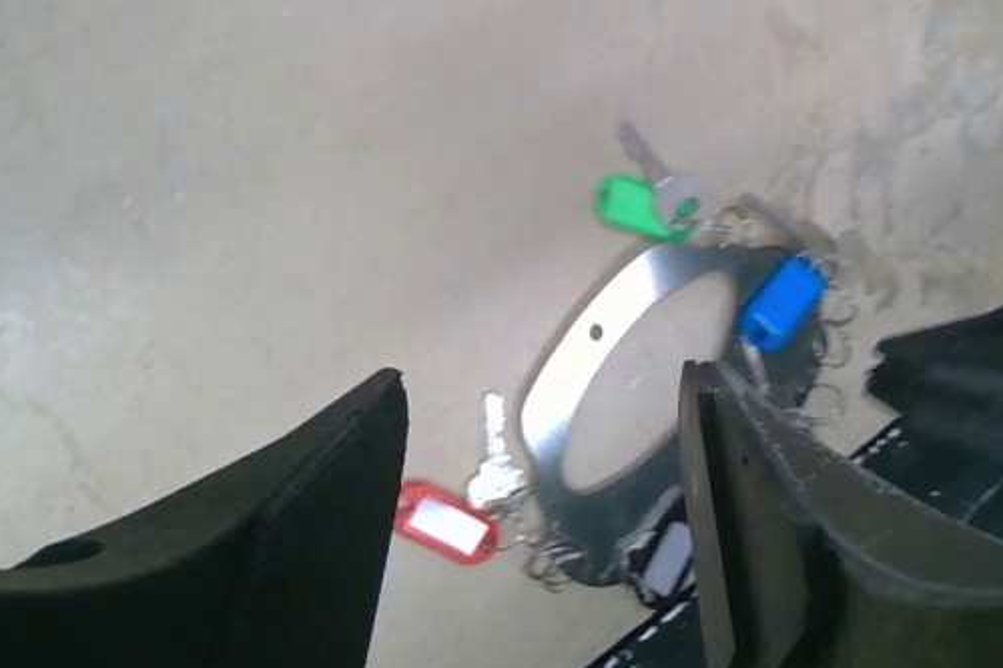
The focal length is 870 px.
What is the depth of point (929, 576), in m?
0.070
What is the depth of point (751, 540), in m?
0.096
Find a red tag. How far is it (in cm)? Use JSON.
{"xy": [436, 520], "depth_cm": 34.3}
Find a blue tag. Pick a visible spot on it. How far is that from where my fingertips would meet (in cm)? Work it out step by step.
Where the fingertips would meet: pixel (554, 374), depth ≈ 14.8 cm
Blue tag: pixel (779, 305), depth ≈ 38.4 cm
Ahead = object depth - fingertip depth = 38.4 - 14.8 = 23.6 cm
Right of the fingertips ≈ 8.7 cm
Down from the fingertips ≈ 0.9 cm
Total distance = √(ahead² + right² + down²) = √(23.6² + 8.7² + 0.9²) = 25.2 cm
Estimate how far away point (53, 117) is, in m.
0.293
